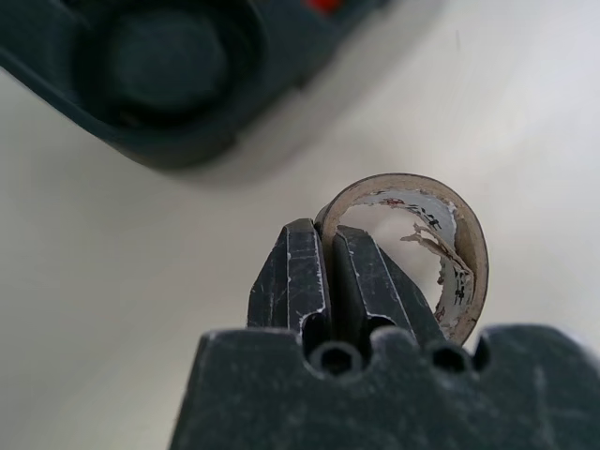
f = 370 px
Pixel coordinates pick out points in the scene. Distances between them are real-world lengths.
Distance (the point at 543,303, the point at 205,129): 13 centimetres
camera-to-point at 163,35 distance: 12 centimetres
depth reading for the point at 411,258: 12 centimetres
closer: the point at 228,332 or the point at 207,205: The point at 228,332
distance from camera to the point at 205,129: 11 centimetres
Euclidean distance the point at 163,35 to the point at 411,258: 11 centimetres
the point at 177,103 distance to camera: 12 centimetres
